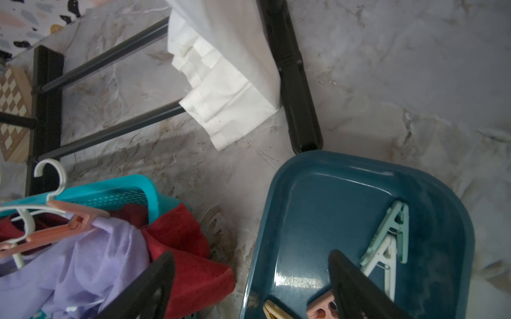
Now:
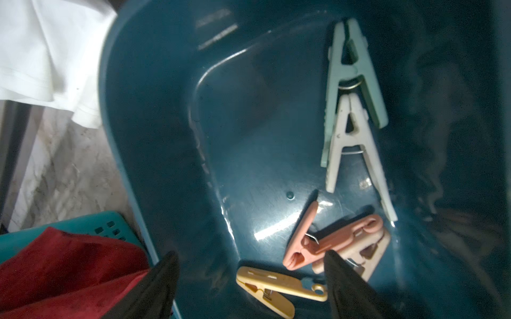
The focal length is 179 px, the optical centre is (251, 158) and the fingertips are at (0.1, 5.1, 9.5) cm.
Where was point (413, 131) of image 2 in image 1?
[418, 275]
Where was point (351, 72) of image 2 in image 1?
[397, 227]
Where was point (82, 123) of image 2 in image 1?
[215, 143]
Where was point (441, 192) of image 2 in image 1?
[423, 312]
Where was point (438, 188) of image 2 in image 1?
[422, 308]
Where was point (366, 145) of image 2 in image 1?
[391, 267]
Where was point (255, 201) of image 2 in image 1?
[303, 259]
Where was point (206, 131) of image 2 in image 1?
[293, 199]
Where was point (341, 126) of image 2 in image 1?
[382, 249]
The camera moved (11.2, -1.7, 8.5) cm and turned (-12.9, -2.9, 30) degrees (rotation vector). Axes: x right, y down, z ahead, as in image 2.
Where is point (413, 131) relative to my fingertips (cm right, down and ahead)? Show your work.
Same point in image 1: (418, 275)
Lens distortion: small, but non-square pixels can throw off triangulation
Depth by eye ≈ 9.2 cm
Right of the camera = (x - centre x) · depth / focal length = (413 - 251) · 9.2 / 179 = 8.3 cm
Down from the camera = (y - centre y) · depth / focal length = (131 - 158) · 9.2 / 179 = -1.4 cm
Offset = (right, down, depth) - fingertips = (8.3, -1.4, 9.2) - (0.1, 5.1, 9.5) = (8.2, -6.5, -0.3) cm
Between the fingers? no
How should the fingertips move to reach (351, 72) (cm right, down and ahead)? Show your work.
Same point in image 1: (397, 227)
Lens distortion: small
With the camera's turn undone = (397, 227) rotated by (12.9, 2.9, -30) degrees = (416, 102)
Parallax in x = 416 - 351 = 65 px
Pixels from centre = 416 - 251 = 165 px
Depth = (focal length · move right - pixels from centre · move ahead) / parallax = (179 · 11.2 - 165 · 8.5) / 65 = (2004.8 - 1402.5) / 65 = 602.3 / 65 = 9.3 cm
Right of the camera ≈ 5.1 cm
Down from the camera ≈ -4.2 cm
Offset = (right, down, depth) - fingertips = (5.1, -4.2, 9.3) - (0.1, 5.1, 9.5) = (5.0, -9.3, -0.2) cm
Between the fingers? no
